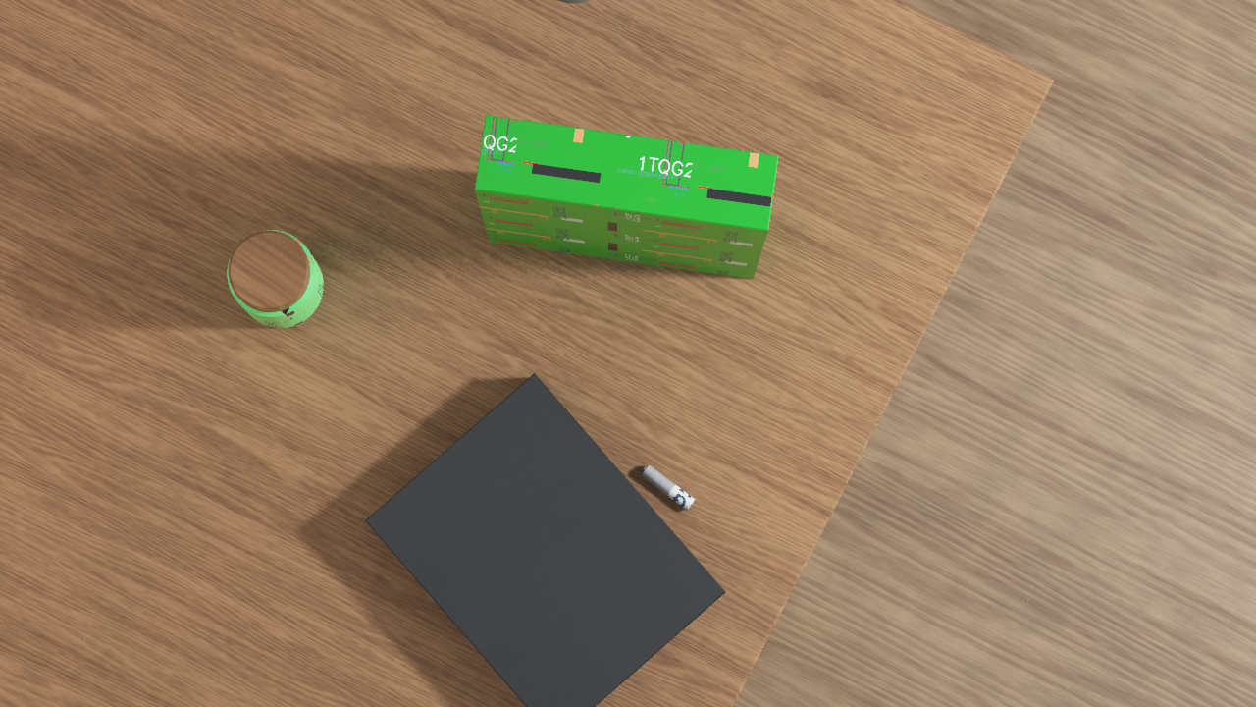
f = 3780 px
how far away is the battery at (667,487) from the camera in this shot
Answer in m. Number only.
Answer:
2.86
Of the spot at pixel (145,429) and the spot at pixel (1197,64), which lies nearer to the camera?
Answer:
spot at pixel (145,429)
Tell me: the jar at (275,278) or the spot at pixel (750,698), which is nearer the camera?
Answer:
jar at (275,278)
distance camera the box at (545,554)
Answer in m. Number only.
Answer:
2.82
